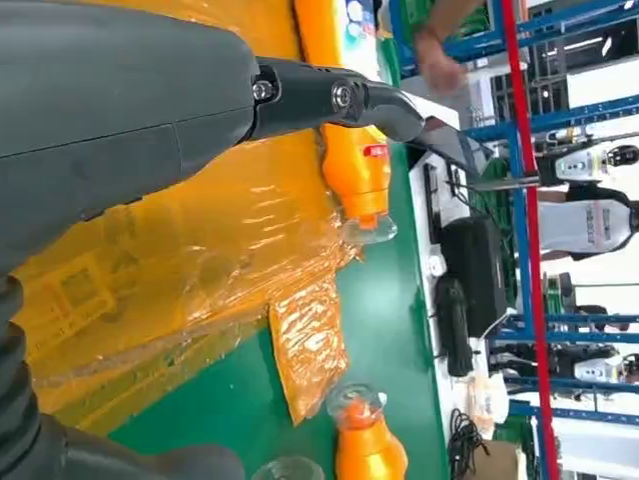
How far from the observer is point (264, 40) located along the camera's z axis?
0.387 m

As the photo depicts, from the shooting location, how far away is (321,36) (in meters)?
0.397

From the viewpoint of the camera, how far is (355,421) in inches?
16.49

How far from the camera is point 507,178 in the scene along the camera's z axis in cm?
204.4

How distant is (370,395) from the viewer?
43.7cm

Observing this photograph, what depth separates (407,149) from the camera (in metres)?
0.747

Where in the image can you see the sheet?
(214, 250)

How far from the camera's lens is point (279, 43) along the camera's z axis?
0.407 meters

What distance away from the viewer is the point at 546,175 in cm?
300.4
